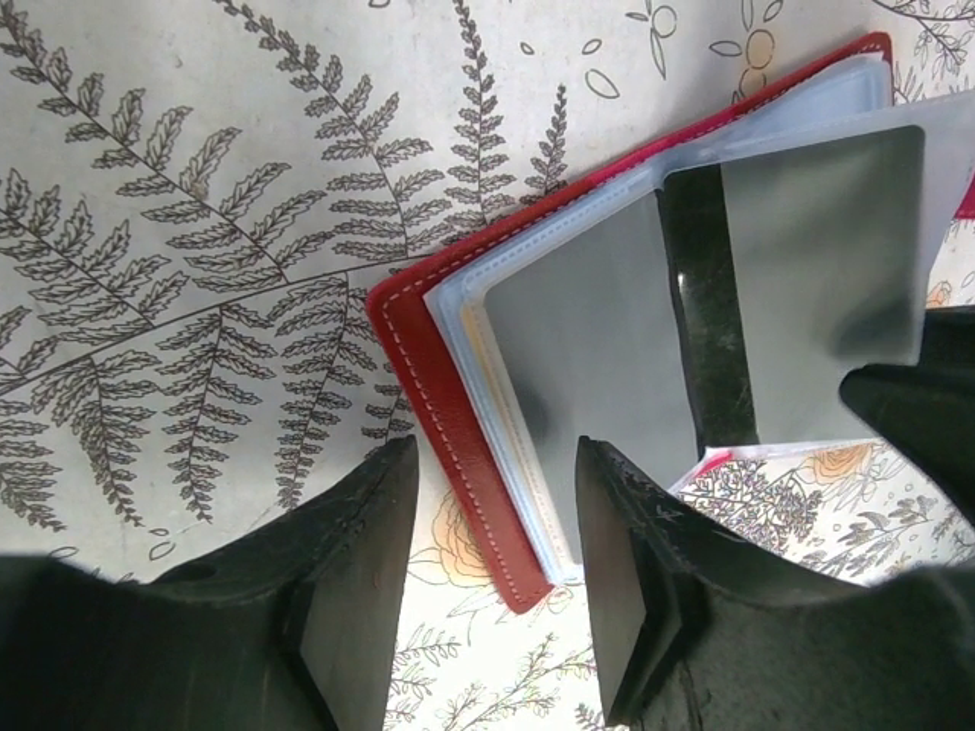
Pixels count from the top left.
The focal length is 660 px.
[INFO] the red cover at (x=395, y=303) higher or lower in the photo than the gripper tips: Higher
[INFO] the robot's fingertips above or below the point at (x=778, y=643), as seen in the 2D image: Above
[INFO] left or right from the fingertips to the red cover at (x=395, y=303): Left
